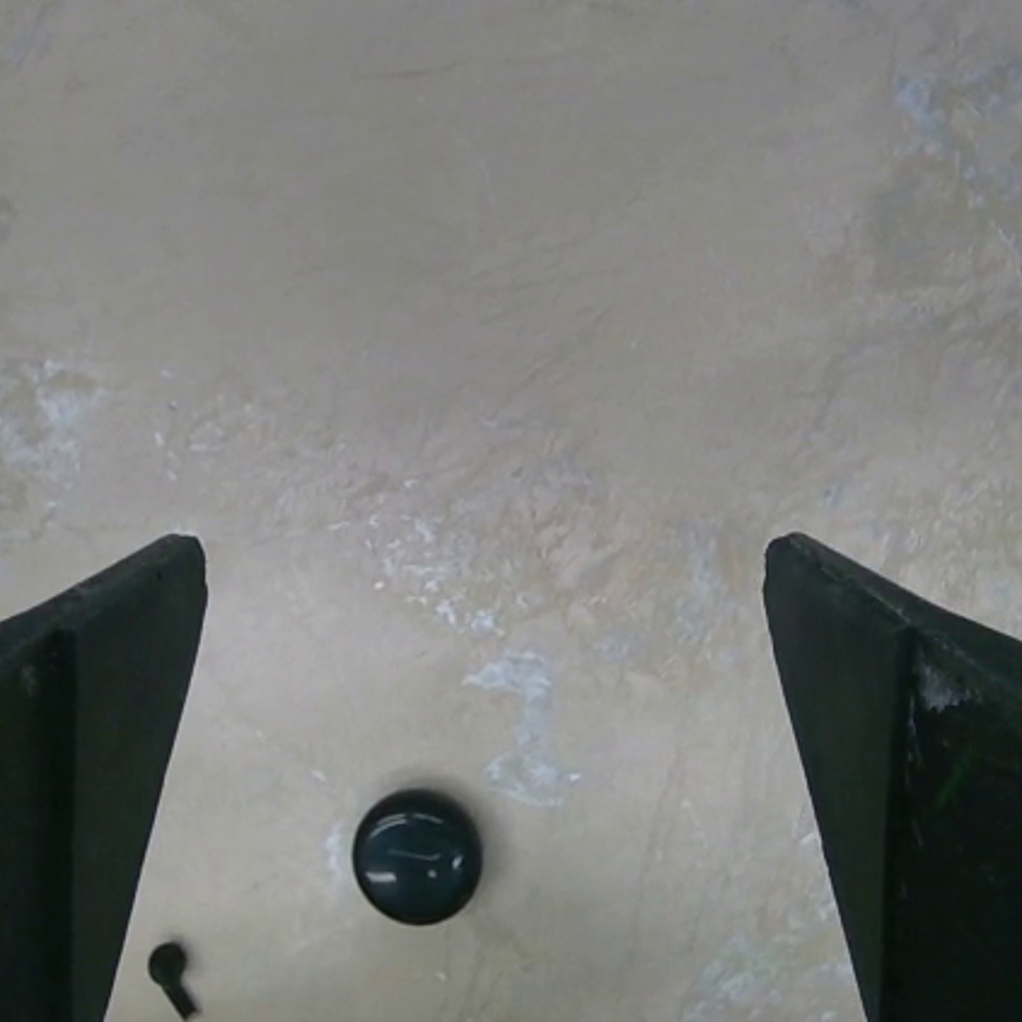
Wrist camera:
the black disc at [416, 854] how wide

4.8cm

